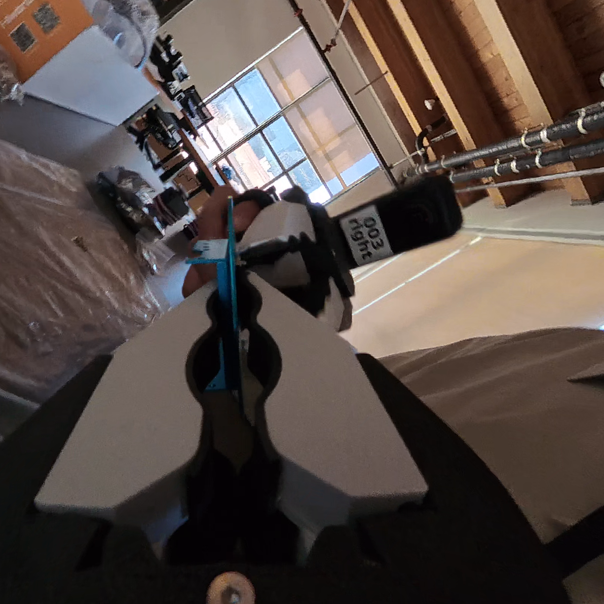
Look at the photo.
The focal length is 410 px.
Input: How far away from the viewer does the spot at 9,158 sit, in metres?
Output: 0.241 metres
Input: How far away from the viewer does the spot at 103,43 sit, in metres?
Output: 0.352 metres
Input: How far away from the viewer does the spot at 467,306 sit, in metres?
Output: 3.574 metres
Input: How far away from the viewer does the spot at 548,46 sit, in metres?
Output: 3.520 metres
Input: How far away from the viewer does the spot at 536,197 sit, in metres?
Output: 4.785 metres
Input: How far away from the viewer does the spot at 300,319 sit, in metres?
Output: 0.109 metres
